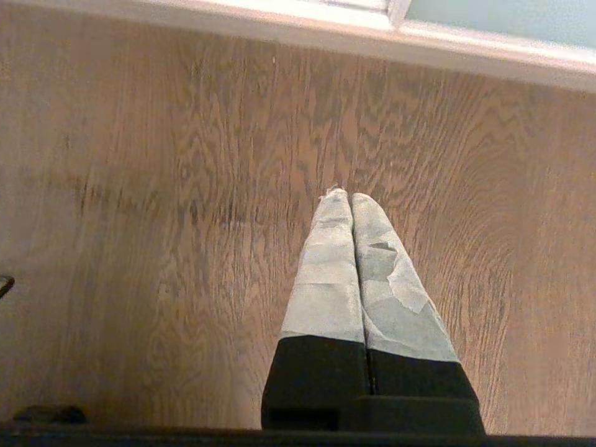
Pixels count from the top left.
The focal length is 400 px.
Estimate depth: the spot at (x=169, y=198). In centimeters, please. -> I'd say 62.5 centimeters.
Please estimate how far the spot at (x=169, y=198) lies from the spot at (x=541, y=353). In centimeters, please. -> Approximately 64.1 centimeters.
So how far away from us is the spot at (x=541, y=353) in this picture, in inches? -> Close to 24.5 inches.
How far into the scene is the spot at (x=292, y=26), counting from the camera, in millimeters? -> Somewhere near 588 millimeters.
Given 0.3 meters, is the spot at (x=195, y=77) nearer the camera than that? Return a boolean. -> False
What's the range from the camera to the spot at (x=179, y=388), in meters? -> Roughly 0.619 meters.
